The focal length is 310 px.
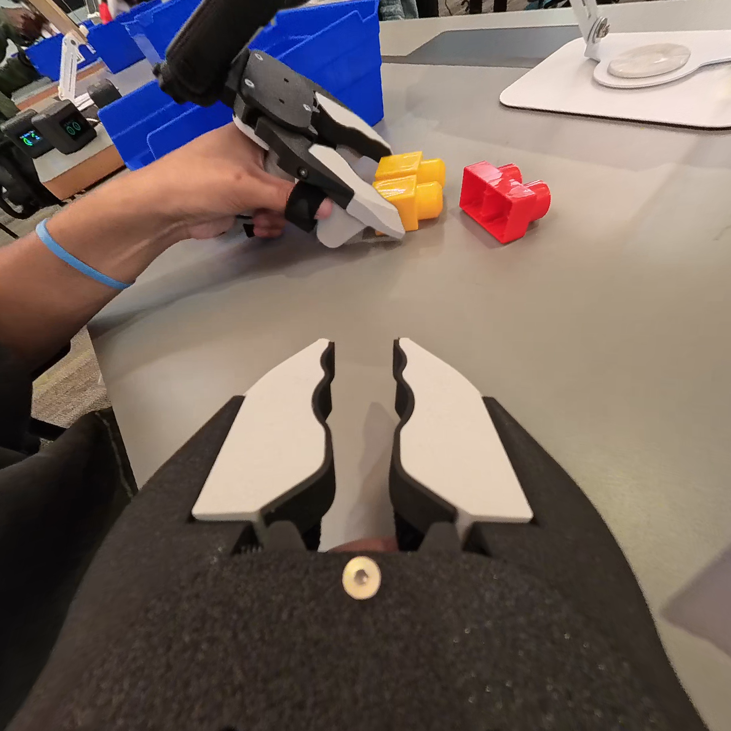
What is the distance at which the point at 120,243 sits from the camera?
24.8 centimetres

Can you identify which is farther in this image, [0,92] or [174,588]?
[0,92]

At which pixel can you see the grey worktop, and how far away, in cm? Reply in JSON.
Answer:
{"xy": [554, 316], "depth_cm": 19.0}

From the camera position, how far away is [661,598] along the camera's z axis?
0.116 metres

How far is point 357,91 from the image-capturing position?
14.00 inches

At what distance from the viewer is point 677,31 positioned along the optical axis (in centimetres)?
32.9

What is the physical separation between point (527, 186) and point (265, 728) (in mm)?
281

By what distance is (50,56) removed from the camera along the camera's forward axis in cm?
128.8

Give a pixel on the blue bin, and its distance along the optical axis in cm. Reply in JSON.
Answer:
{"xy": [190, 119], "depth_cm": 26.8}

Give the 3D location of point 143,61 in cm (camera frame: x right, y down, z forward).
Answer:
(-77.1, -105.9, 106.7)

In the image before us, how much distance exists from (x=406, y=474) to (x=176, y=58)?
0.261 m

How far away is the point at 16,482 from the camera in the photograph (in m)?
0.198

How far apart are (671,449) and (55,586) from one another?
0.351 meters

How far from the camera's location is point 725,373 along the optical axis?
0.150 meters

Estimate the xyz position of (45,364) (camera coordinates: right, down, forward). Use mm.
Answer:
(-352, -1, 337)

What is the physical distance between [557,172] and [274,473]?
1.068ft

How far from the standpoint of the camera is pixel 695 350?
15.9 cm

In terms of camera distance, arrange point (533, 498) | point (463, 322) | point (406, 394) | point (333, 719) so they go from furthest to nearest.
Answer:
point (463, 322), point (406, 394), point (533, 498), point (333, 719)

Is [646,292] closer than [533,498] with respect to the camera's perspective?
No
